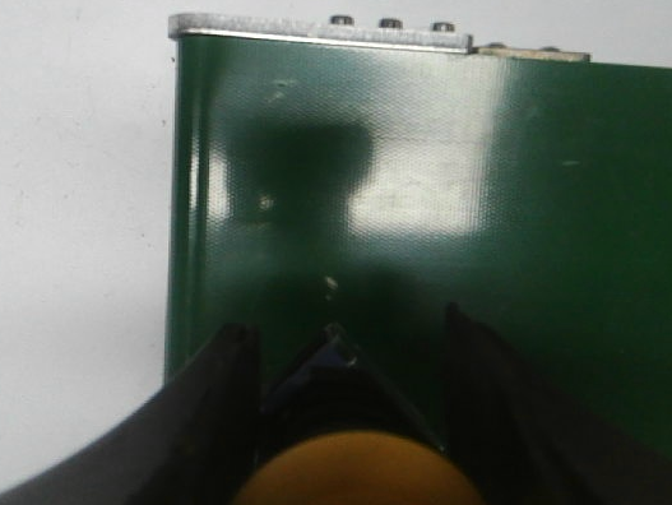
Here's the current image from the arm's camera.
Which object lies further away from the lens, the spot at pixel <190, 162> or the spot at pixel <378, 464>? That's the spot at pixel <190, 162>.
Camera-to-spot at pixel <444, 288> range? Give it in inches. 6.8 inches from the camera.
Which is the closer of the two, the spot at pixel <449, 56> or the spot at pixel <485, 406>? The spot at pixel <485, 406> is closest.
Measure the spot at pixel <449, 56> to the spot at pixel <378, 464>, straight line. Give it in inches. The distance is about 4.5 inches.
How far away from the viewer does the spot at pixel <448, 283> sit? Give it in inches. About 6.8 inches.
Distance of the spot at pixel <314, 149> from the lens? Give it in inches. 6.6 inches.
What's the length of the vector from the spot at pixel <444, 288> to the spot at pixel <485, 406>? Give it in inches. Around 2.7 inches, point to point.
What's the length of the vector from the spot at pixel <190, 162> to the spot at pixel <448, 283>? Give it in inches. Close to 3.1 inches.
